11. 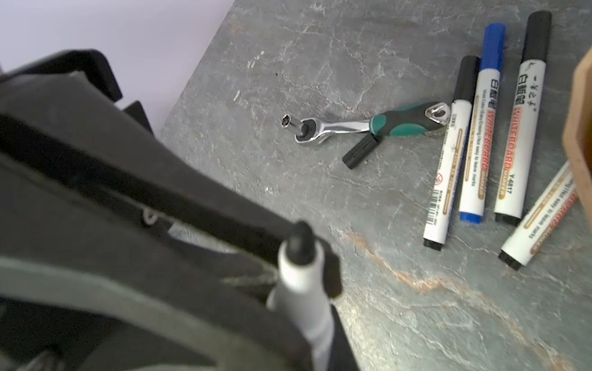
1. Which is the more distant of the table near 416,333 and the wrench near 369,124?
The wrench.
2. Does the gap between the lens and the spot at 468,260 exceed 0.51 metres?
No.
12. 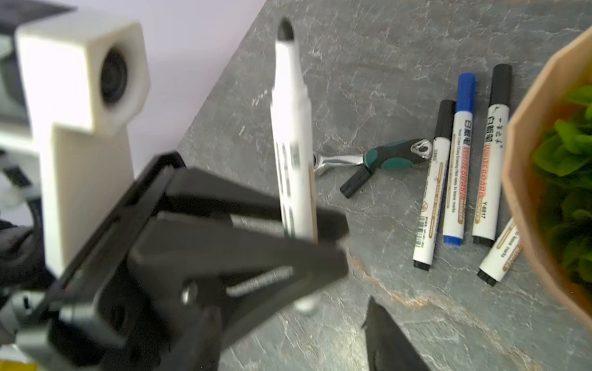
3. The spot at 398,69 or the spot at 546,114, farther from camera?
The spot at 398,69.
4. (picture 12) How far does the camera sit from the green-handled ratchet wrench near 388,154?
0.285 metres.
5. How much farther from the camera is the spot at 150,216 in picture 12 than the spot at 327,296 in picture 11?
0.064 metres.
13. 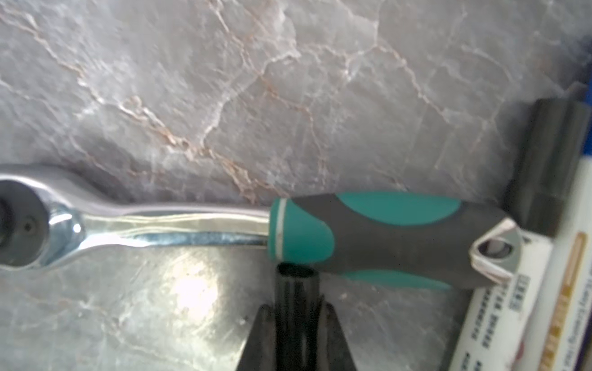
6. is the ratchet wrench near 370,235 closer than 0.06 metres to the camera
No.
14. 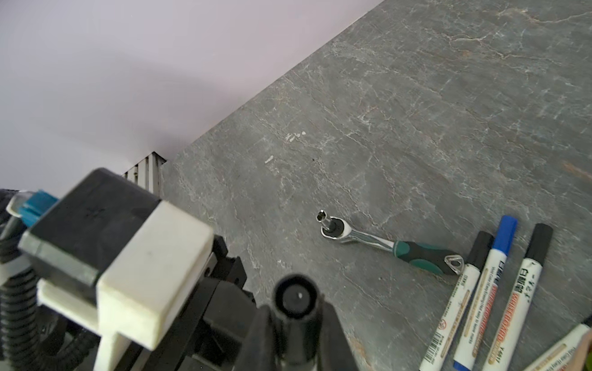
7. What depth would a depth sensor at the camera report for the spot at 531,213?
0.301 metres.
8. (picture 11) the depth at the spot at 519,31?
0.215 metres.
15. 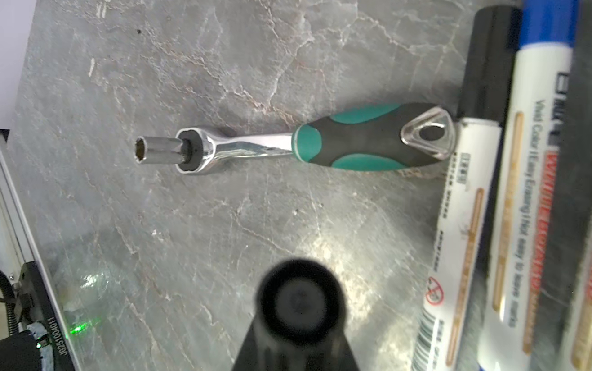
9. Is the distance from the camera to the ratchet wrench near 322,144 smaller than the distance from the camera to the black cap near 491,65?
No.
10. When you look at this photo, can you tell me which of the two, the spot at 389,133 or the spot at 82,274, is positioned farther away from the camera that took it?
The spot at 82,274.
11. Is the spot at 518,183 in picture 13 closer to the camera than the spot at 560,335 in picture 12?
Yes.
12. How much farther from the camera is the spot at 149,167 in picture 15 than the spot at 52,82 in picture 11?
0.156 metres.
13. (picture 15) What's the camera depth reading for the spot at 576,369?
0.095 metres.
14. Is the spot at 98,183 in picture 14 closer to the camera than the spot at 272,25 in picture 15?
Yes.
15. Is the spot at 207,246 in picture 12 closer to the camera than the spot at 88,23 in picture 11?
Yes.
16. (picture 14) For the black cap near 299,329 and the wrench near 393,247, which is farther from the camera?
The wrench.
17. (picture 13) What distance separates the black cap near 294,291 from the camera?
0.085 metres.
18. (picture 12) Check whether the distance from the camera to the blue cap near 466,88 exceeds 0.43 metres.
No.
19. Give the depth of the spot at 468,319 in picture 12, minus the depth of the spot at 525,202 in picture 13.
0.147 metres.
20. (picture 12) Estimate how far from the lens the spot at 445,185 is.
0.261 metres.
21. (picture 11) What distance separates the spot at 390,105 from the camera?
0.273 metres.
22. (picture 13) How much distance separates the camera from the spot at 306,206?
0.084 metres.
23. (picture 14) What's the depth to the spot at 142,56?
0.507 metres.
